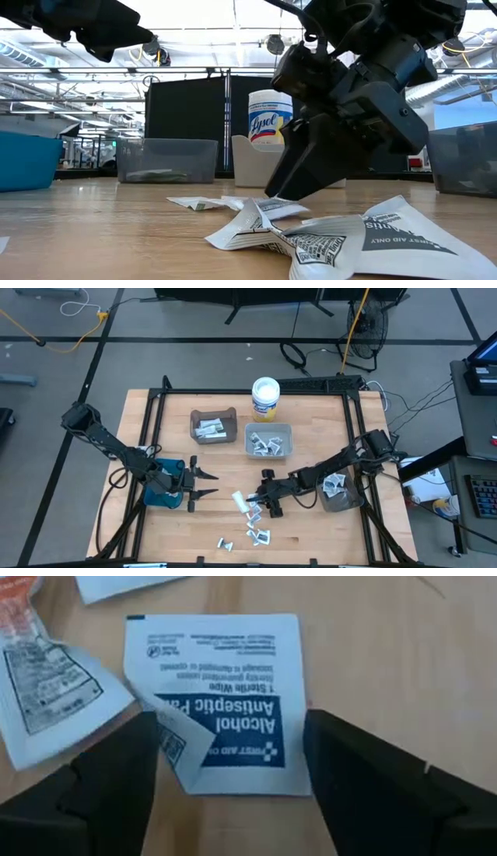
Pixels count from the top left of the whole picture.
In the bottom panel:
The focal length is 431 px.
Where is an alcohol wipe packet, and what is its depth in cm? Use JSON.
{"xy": [218, 700], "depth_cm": 11.5}
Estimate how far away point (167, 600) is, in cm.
12.6
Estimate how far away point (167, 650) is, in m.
0.12
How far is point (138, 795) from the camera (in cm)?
8.5
